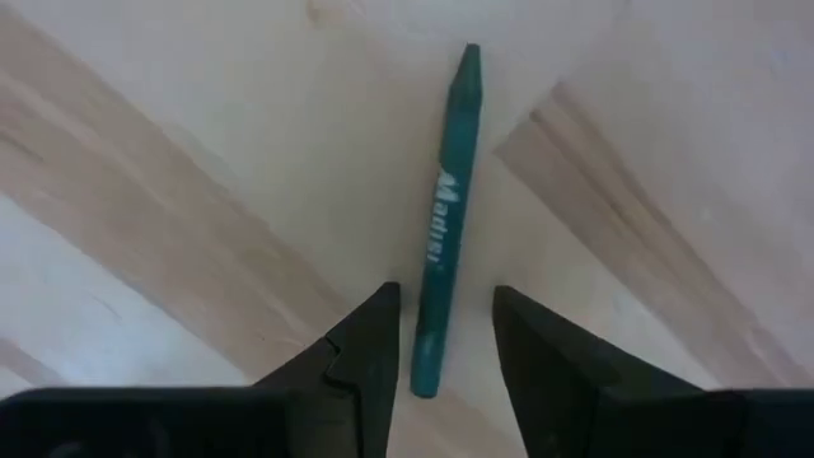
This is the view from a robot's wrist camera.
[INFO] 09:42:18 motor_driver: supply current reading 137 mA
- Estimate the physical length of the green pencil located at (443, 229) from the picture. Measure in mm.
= 87
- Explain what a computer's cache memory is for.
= It keeps frequently used data close to the processor so that it can be accessed faster.
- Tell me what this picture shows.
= A thin, dark green, pencil-like stick with a tapered end and white lettering lies on a pale surface with light brown bands, with two black gripper fingers at the bottom.
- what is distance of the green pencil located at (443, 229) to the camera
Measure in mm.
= 98
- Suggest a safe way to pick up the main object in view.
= Grip it gently around the middle, across its narrow sides, so it doesn't snap or roll away.
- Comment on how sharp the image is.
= Soft and slightly blurry.
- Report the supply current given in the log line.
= The supply current is 137 mA.
